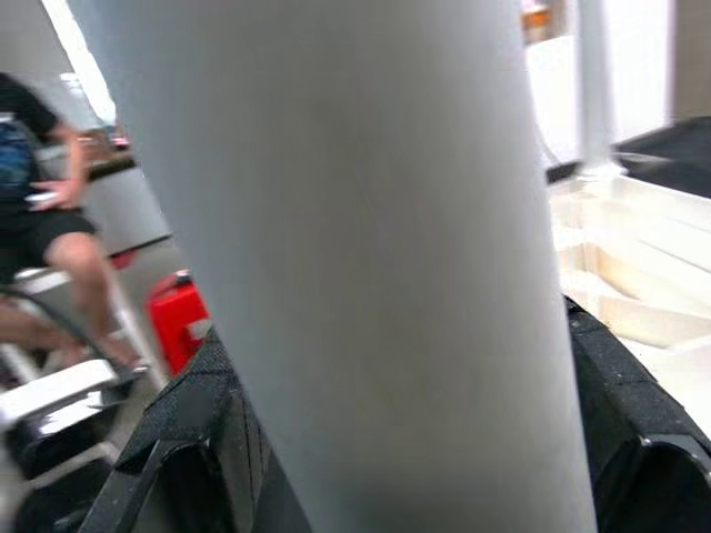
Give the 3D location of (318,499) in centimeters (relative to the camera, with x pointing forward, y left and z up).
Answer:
(6.0, 0.5, -3.2)

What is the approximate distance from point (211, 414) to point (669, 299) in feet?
1.130

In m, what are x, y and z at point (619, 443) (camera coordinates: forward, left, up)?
(0.061, -0.036, -0.025)

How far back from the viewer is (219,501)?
0.210ft

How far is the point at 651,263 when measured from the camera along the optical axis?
34.9 centimetres

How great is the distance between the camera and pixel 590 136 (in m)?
0.523

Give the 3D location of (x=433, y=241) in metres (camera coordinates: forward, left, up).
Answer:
(0.046, -0.008, 0.002)

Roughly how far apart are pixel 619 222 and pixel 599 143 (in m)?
0.154

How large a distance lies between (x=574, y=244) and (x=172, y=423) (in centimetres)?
41.9

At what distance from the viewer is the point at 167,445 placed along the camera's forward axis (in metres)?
0.061

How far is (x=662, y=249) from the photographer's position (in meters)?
0.357

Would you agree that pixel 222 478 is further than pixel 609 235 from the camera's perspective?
No

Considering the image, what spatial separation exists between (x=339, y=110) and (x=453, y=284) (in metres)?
0.021

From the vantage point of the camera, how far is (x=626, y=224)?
0.403 meters

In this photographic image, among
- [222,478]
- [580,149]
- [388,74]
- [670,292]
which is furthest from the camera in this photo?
[580,149]

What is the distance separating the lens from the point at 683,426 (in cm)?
6.0

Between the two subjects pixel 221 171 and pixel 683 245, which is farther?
pixel 683 245

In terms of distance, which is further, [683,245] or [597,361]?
[683,245]

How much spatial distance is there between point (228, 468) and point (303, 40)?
57mm

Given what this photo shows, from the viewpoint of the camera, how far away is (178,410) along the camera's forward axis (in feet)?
0.214

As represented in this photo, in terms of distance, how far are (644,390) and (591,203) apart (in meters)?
0.453

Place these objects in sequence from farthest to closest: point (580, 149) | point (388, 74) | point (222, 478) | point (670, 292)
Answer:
point (580, 149) → point (670, 292) → point (222, 478) → point (388, 74)

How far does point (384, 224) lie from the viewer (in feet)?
0.148
